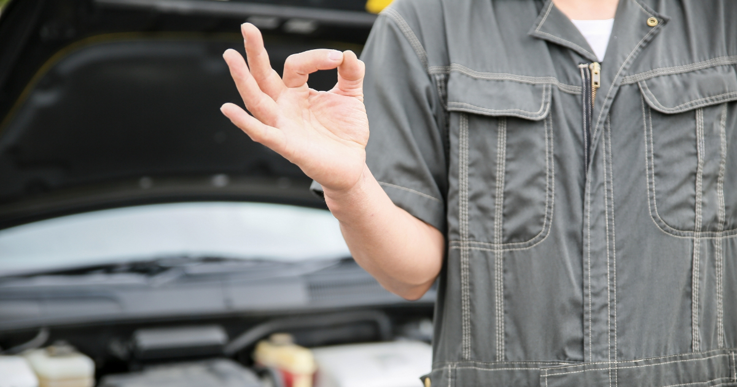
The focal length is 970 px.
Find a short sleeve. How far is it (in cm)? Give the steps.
Location: (405, 121)
Opposite edges: (386, 10), (423, 220)
Span in the image = √((423 - 386)² + (220 - 10)²) = 213 px
True span ≈ 24.8 cm
Distance from the camera = focal length · true span / span in the image = 970 · 24.8 / 213 = 112.9 cm
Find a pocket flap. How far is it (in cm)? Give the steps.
Location: (499, 96)
Opposite edges: (447, 89), (549, 101)
Span in the image = √((549 - 447)² + (101 - 89)²) = 103 px
True span ≈ 11.8 cm
Distance from the camera = focal length · true span / span in the image = 970 · 11.8 / 103 = 111.1 cm
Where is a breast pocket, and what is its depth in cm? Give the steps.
Location: (502, 159)
Opposite edges: (494, 80), (511, 247)
Span in the image = √((511 - 494)² + (247 - 80)²) = 168 px
True span ≈ 19.3 cm
Distance from the camera = focal length · true span / span in the image = 970 · 19.3 / 168 = 111.4 cm
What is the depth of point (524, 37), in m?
1.154
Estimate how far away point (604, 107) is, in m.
1.101
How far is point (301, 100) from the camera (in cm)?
96.3
